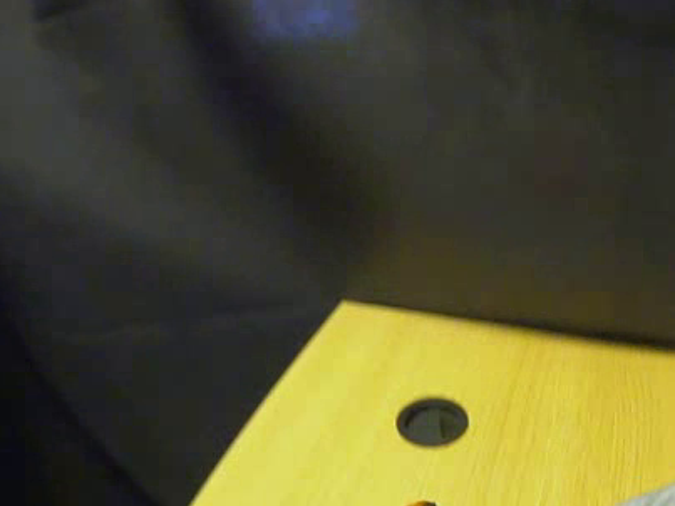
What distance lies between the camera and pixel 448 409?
1.249 ft

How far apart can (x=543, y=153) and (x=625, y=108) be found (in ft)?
0.21

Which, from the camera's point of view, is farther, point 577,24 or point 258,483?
point 258,483

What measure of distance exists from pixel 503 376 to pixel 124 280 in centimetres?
36.2

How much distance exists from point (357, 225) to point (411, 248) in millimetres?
46

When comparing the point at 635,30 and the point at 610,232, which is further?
the point at 610,232

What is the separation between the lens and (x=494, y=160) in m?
0.33

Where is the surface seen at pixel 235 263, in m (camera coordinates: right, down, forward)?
(-0.089, 0.009, 0.458)

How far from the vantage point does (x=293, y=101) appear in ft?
1.18

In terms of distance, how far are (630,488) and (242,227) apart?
0.36 metres

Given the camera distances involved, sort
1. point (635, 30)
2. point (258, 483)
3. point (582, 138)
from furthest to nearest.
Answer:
point (258, 483) → point (582, 138) → point (635, 30)

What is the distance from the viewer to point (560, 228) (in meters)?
0.34

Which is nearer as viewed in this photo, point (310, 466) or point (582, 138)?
point (582, 138)

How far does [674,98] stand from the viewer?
0.25 meters

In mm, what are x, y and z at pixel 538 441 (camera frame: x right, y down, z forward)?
(131, 150, 333)

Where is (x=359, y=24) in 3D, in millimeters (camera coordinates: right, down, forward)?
(0, -160, 314)

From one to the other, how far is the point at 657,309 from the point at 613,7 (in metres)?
0.26

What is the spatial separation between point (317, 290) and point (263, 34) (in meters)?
0.24

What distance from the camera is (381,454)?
35.4 centimetres

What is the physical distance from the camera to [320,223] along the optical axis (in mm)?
414

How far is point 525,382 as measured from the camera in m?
0.39

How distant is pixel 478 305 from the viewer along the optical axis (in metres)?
0.42

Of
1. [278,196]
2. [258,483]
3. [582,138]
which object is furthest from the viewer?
[278,196]
